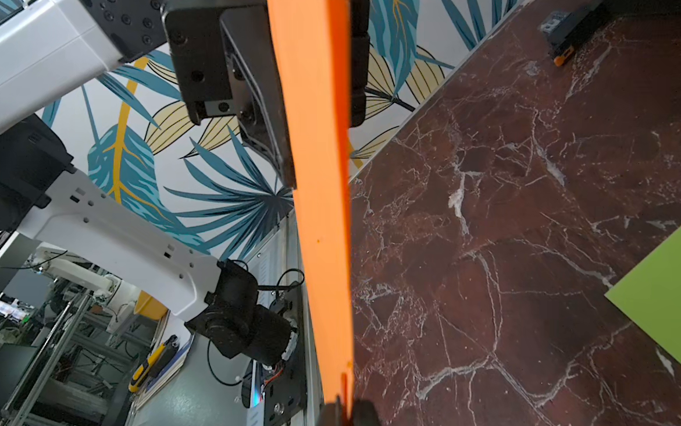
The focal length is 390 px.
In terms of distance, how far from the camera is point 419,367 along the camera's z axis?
0.380 metres

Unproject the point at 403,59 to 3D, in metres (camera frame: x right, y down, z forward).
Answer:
(0.111, -0.253, 0.679)

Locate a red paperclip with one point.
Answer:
[347,389]

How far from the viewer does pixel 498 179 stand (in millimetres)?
425

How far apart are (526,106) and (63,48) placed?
0.446 meters

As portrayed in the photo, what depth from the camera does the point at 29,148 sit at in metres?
0.370

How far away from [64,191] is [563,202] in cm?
47.4

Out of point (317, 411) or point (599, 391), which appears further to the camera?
point (317, 411)

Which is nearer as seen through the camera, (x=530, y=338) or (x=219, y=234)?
(x=530, y=338)

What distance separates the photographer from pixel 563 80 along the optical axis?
426 millimetres

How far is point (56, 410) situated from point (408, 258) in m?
2.495

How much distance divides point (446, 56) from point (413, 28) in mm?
78

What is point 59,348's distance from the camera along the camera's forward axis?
210.5 cm

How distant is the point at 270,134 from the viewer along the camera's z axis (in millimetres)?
154

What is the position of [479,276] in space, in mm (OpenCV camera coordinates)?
(135, 56, 380)

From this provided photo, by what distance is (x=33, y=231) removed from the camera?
38.0 cm

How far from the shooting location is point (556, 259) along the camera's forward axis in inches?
12.95

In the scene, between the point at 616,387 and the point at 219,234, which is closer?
the point at 616,387
